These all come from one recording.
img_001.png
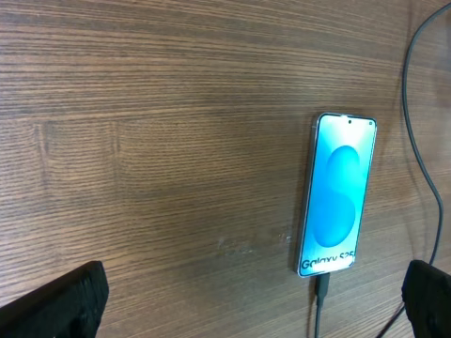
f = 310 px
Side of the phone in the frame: right.
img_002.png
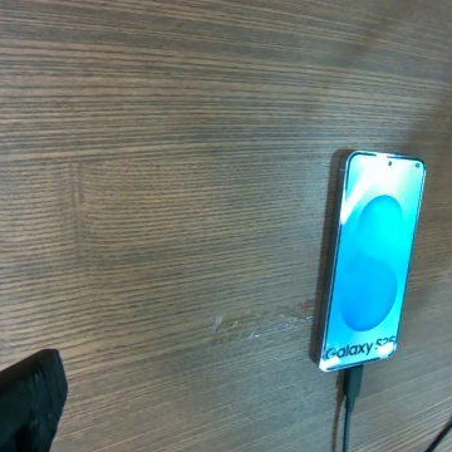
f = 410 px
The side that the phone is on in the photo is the right.
